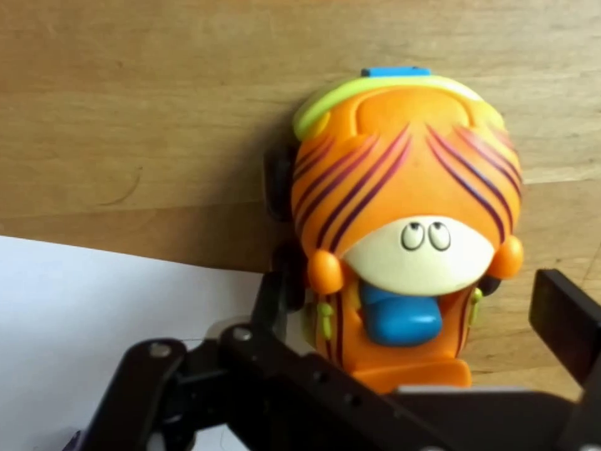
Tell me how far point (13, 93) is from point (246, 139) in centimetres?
8.3

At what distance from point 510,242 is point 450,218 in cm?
2.4

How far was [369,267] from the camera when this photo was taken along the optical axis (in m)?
0.141

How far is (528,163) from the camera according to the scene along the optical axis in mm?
197

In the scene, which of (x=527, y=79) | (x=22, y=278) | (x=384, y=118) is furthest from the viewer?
(x=22, y=278)

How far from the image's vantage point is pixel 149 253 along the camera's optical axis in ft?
0.664

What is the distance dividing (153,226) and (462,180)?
4.99 inches

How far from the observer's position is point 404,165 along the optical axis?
0.443 feet

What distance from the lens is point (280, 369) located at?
9.6 cm

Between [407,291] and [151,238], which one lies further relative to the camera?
[151,238]

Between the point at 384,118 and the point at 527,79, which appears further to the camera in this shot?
the point at 527,79

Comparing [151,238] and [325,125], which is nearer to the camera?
[325,125]

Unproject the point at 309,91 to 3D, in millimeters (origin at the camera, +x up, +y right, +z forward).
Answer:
(51, 4, 177)

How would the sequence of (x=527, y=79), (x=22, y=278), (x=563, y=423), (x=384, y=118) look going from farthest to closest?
(x=22, y=278), (x=527, y=79), (x=384, y=118), (x=563, y=423)

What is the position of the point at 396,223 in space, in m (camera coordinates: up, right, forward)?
(0.001, 0.029, 0.137)

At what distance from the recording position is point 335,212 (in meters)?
0.140

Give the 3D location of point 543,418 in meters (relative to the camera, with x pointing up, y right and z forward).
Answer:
(-0.037, 0.047, 0.086)

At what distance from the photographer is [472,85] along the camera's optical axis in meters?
0.180

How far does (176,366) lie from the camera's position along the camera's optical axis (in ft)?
0.342

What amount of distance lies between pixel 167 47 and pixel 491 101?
12.7cm

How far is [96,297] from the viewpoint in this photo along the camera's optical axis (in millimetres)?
210

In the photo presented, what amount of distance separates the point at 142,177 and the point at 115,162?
0.011m

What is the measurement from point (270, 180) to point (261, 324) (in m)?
0.062
